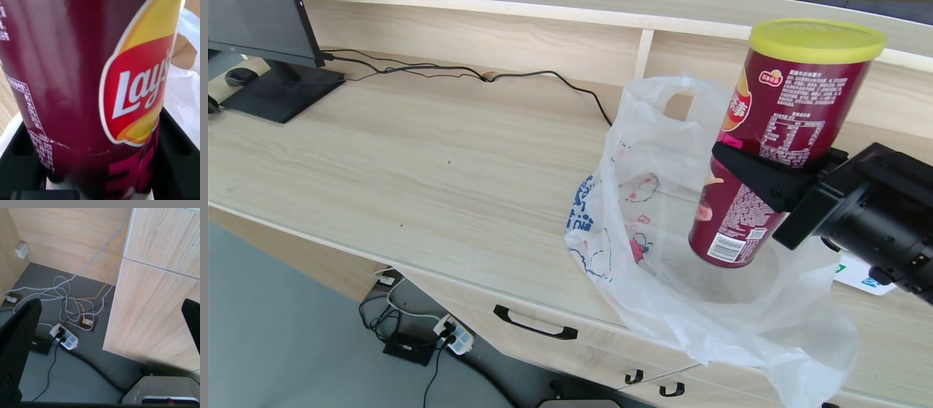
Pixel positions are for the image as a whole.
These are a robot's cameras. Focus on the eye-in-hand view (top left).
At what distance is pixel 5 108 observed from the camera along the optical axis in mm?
336

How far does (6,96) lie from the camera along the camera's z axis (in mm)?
356

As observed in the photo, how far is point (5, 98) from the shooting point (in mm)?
353

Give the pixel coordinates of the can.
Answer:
(87, 84)

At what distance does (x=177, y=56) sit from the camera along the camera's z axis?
0.42m
